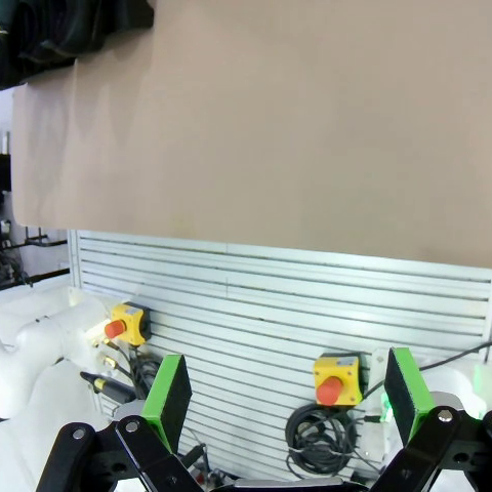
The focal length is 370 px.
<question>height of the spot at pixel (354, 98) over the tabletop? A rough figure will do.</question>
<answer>0 mm</answer>
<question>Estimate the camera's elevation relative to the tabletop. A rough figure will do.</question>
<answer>451 mm</answer>
